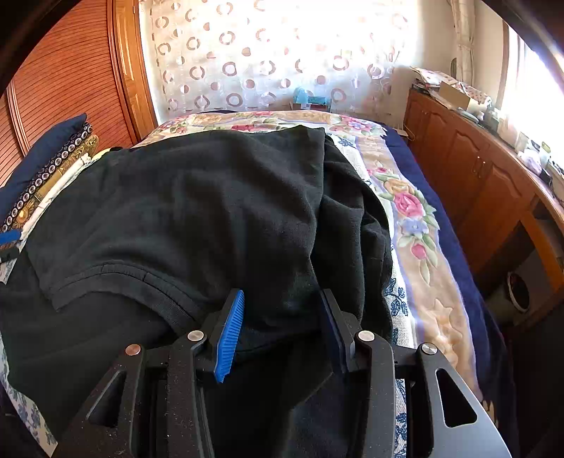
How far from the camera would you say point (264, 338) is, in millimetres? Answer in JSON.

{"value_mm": 116}

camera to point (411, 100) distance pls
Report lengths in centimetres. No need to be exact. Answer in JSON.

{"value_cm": 137}

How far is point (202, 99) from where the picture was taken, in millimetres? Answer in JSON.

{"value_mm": 1700}

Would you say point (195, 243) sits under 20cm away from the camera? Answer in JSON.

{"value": true}

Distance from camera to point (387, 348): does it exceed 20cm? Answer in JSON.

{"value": false}

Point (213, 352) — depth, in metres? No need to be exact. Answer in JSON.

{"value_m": 0.07}

